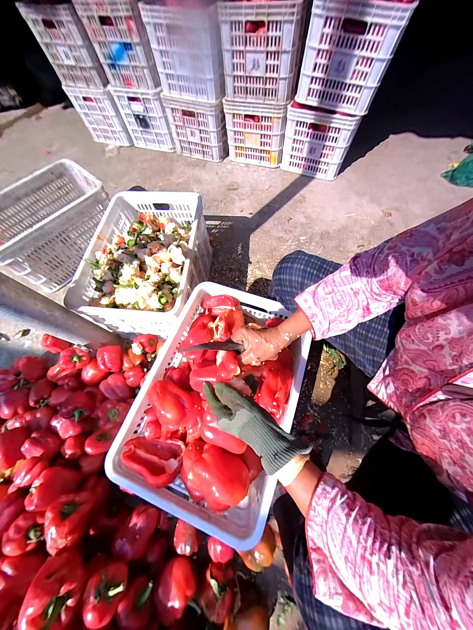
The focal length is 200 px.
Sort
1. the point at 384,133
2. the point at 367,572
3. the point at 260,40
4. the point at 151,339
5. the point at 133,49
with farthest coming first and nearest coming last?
the point at 384,133
the point at 133,49
the point at 260,40
the point at 151,339
the point at 367,572

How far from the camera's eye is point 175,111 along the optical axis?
118.3 cm

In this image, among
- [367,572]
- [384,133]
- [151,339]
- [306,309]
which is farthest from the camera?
[384,133]

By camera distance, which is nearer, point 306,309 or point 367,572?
point 367,572

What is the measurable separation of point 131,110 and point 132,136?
0.156m

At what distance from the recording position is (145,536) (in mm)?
530

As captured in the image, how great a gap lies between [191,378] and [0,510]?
610mm

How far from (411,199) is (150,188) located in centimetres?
153.8

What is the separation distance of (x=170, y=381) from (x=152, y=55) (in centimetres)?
158.8

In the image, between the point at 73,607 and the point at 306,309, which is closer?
the point at 306,309

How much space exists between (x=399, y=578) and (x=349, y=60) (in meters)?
1.559

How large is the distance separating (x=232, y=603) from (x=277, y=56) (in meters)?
1.997

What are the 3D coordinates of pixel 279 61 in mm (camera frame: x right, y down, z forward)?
(203, -1188, 955)

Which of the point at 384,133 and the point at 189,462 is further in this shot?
the point at 384,133

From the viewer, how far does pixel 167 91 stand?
114.0 cm

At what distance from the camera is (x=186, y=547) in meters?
0.555

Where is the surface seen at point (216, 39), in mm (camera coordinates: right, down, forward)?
(-90, -1244, 919)

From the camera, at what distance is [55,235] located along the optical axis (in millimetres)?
868

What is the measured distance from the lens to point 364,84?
0.919 meters

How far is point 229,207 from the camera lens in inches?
44.88

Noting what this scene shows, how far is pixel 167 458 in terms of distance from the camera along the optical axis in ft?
1.589

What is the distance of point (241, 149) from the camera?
125.1 cm

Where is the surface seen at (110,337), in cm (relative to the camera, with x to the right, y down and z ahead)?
(-48.1, 8.7, 77.8)
